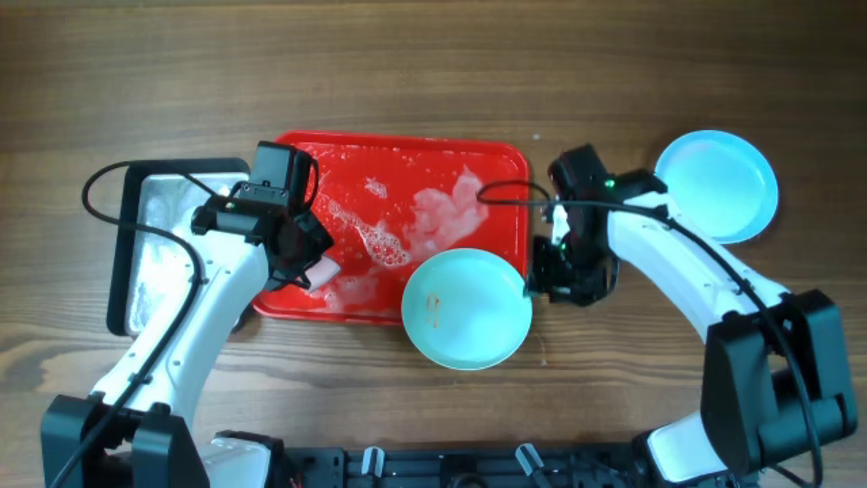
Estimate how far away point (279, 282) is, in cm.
74.1
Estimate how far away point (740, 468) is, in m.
0.464
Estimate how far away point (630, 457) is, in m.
0.715
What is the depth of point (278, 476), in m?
0.693
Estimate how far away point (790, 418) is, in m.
0.450
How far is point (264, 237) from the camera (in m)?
0.553
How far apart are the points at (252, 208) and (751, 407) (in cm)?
44.1
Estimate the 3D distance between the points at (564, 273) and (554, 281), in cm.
1.7
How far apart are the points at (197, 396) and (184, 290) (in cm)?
8.5
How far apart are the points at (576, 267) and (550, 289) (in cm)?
5.1
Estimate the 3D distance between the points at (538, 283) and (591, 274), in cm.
7.3
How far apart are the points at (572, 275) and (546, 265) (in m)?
0.037
